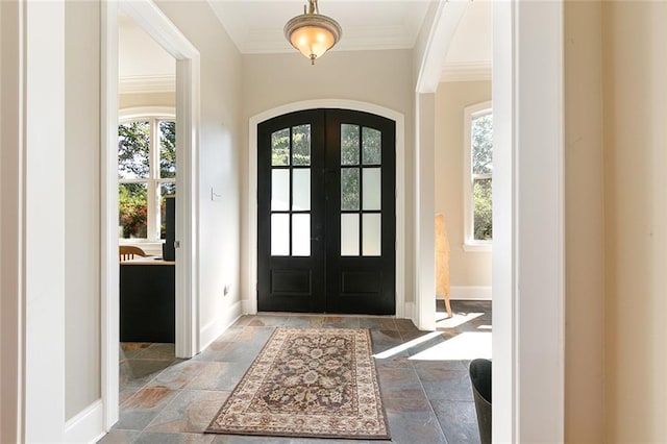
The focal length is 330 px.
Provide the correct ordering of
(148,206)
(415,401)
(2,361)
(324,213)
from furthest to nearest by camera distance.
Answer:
(148,206), (324,213), (415,401), (2,361)

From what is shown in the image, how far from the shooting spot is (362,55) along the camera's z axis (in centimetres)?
370

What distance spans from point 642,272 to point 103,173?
6.78 ft

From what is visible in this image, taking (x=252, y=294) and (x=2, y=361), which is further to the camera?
(x=252, y=294)

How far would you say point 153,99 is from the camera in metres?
4.97

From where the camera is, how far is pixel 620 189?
0.74 m

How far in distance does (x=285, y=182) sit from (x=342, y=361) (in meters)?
2.10

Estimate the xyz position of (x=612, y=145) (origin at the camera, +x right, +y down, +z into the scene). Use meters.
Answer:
(0.65, -0.18, 0.76)

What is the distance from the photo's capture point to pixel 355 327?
10.8 feet

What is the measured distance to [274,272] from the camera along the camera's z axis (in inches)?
150

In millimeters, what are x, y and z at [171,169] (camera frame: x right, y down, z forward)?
(-2562, -832, 5211)

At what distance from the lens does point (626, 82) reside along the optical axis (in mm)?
721

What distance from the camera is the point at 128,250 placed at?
165 inches

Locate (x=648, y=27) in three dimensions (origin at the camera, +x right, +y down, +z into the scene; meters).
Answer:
(0.64, -0.39, 0.67)

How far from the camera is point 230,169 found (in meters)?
3.44

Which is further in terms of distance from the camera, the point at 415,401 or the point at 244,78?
the point at 244,78

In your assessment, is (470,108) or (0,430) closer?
(0,430)

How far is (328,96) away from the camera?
3.74 m

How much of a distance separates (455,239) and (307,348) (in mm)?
2625

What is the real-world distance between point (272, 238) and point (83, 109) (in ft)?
7.94

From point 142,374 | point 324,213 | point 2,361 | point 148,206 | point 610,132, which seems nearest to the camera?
point 610,132

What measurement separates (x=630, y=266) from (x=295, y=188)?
10.8 feet

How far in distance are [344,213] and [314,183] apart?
1.57 feet
